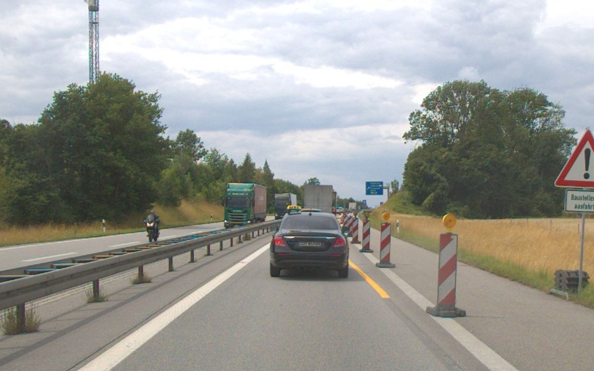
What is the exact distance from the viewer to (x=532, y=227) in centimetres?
5420

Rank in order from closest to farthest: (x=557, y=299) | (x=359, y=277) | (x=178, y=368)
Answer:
(x=178, y=368) < (x=557, y=299) < (x=359, y=277)

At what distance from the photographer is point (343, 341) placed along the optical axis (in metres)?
10.1

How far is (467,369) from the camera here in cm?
830

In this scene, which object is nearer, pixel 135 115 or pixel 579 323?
pixel 579 323

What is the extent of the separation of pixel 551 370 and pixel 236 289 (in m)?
8.98

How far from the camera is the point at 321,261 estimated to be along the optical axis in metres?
18.2

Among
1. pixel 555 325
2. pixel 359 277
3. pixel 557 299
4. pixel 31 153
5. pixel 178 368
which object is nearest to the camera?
pixel 178 368

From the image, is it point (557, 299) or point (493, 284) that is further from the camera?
point (493, 284)

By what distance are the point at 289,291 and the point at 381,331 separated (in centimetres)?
534

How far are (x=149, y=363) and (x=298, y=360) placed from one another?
1.51 m

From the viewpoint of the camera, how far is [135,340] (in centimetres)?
1000

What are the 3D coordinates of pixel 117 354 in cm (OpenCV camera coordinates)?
(-190, 170, 905)

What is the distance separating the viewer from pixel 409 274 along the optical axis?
68.0 feet

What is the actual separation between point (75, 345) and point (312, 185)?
66.9 metres

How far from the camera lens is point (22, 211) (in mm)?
74778

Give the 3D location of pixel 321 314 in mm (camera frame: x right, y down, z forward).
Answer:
(363, 1839, 12728)

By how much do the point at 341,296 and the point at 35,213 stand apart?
6120 centimetres

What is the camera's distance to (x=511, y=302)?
14658mm

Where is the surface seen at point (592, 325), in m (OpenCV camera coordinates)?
(4.11, 1.86, 11.69)

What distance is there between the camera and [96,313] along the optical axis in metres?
13.3

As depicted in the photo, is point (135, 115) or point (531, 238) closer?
point (531, 238)

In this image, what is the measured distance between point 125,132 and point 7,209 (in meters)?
12.6
